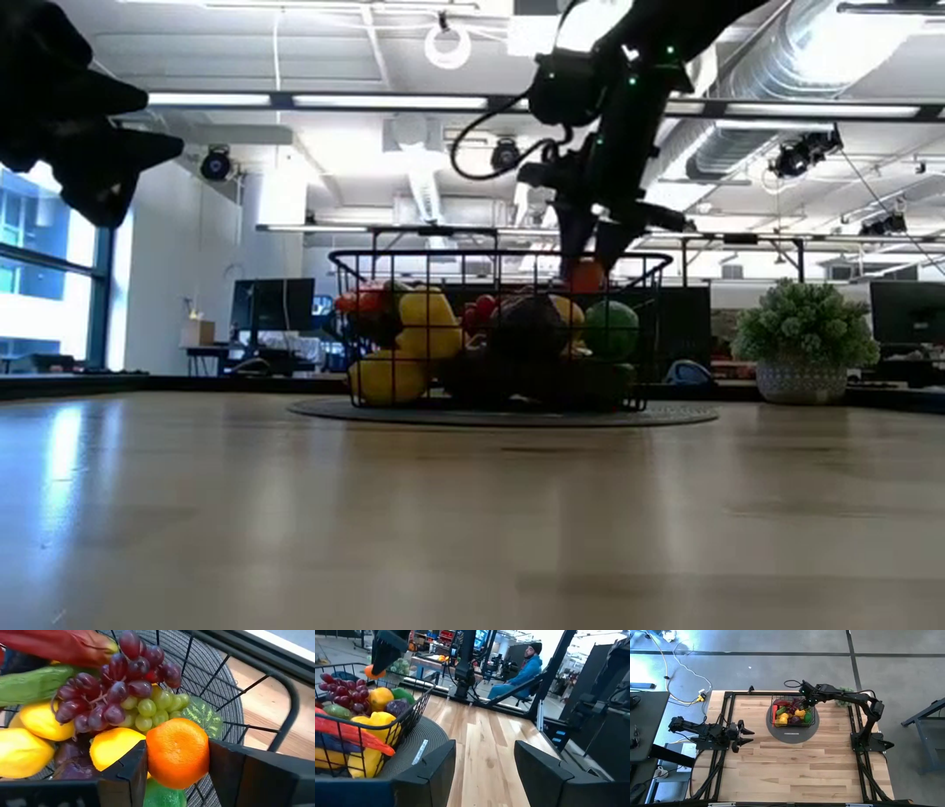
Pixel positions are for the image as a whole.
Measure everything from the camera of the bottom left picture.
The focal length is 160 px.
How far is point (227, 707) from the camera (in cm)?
22.8
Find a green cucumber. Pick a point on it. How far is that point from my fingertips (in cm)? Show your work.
Where the fingertips would meet: pixel (176, 746), depth ≈ 10.9 cm
Green cucumber: pixel (34, 684), depth ≈ 15.8 cm
Ahead = object depth - fingertip depth = 15.8 - 10.9 = 4.9 cm
Right of the fingertips ≈ -13.7 cm
Down from the fingertips ≈ -5.3 cm
Straight-line distance = sqrt(ahead^2 + right^2 + down^2) = sqrt(4.9^2 + (-13.7)^2 + (-5.3)^2) = 15.5 cm
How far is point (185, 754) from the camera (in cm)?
9.0
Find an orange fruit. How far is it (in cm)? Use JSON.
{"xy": [177, 752], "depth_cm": 9.1}
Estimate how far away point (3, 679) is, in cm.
14.8
